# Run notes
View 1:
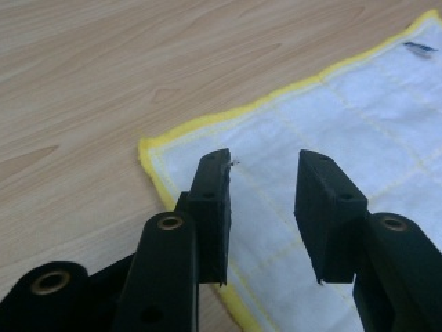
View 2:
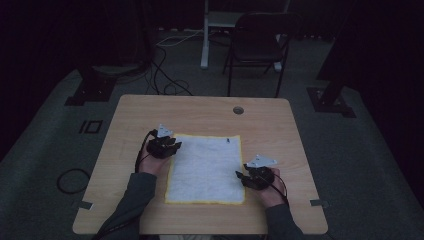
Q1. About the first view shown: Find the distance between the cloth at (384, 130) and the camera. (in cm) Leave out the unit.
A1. 19

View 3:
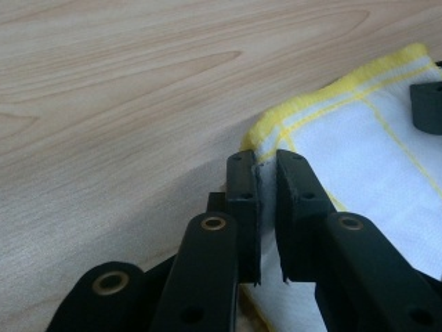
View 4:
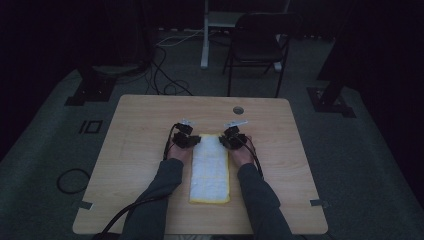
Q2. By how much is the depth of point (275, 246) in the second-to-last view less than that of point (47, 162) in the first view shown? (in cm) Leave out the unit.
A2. 9

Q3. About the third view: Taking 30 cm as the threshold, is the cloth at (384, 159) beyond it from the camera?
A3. No.

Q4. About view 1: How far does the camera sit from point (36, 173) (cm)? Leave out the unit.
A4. 18

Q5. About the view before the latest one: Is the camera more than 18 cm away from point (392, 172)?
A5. No.

